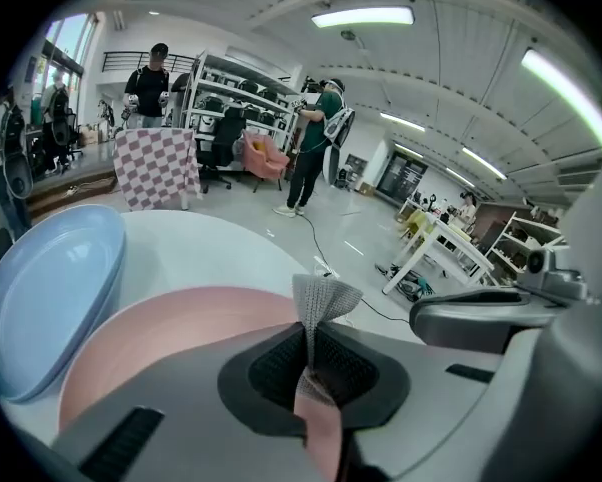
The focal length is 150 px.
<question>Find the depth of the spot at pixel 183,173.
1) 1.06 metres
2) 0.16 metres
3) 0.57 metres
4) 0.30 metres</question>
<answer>1)</answer>
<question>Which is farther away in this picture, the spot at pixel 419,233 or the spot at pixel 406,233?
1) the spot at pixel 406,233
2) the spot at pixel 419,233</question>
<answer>1)</answer>
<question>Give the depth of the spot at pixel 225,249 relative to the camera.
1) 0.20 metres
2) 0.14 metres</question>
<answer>1)</answer>
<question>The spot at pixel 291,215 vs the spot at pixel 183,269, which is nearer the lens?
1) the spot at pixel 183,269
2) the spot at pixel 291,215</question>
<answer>1)</answer>
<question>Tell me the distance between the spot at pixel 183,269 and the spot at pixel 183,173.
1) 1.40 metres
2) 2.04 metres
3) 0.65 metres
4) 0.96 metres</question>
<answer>1)</answer>
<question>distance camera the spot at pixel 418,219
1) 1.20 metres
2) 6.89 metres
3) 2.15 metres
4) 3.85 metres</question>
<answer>3)</answer>
